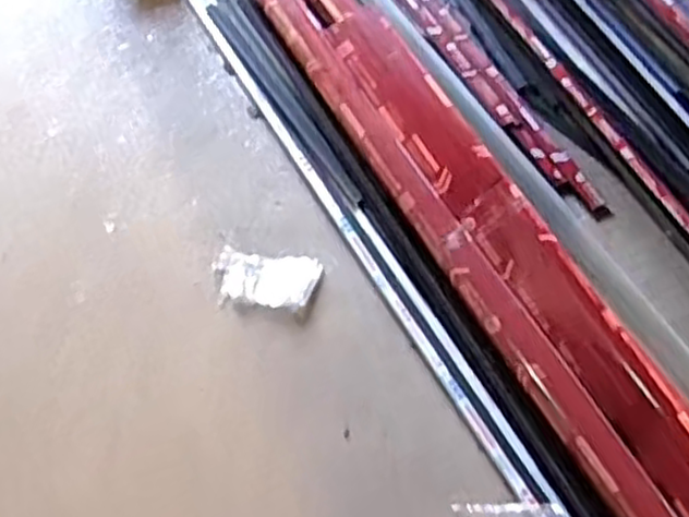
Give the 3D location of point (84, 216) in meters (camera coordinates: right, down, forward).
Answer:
(-0.621, -0.101, 1.858)

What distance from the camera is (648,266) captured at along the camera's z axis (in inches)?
69.21

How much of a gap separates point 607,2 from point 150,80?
1201 mm

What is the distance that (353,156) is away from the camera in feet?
6.258

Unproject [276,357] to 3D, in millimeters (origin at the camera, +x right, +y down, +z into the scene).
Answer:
(-148, 206, 1677)

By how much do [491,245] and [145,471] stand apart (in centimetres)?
84.3

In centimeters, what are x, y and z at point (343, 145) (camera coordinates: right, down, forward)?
(-0.7, -27.2, 192.4)

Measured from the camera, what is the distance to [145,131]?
6.515 ft

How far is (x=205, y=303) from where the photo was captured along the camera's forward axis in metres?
1.736

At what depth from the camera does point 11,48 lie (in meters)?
2.139

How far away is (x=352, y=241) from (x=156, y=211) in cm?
46.6

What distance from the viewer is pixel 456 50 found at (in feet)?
6.832

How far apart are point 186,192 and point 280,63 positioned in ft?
1.452

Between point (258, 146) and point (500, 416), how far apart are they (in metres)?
0.854

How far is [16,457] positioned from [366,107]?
42.56 inches

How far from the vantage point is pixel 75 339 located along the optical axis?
1.703 metres

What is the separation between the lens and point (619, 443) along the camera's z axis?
1.481 meters

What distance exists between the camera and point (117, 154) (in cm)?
195.4
